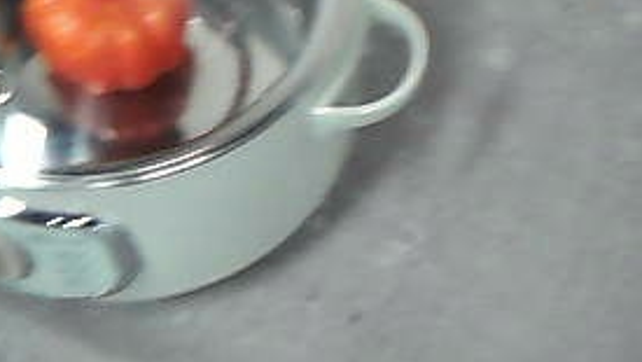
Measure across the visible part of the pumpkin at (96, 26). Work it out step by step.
Physical size ≈ 7.9 cm
Edge pixels: (28, 40), (189, 9)
Size in the image = √((189 - 28)² + (40 - 9)²) = 164 px
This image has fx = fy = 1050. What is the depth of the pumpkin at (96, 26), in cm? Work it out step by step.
Distance from the camera = focal length × physical size / size in the image = 1050 × 7.9 / 164 = 50.6 cm
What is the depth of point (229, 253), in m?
0.49
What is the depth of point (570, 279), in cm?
54.3
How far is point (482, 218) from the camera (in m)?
0.56
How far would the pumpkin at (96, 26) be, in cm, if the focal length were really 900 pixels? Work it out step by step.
Distance from the camera = focal length × physical size / size in the image = 900 × 7.9 / 164 = 43.4 cm
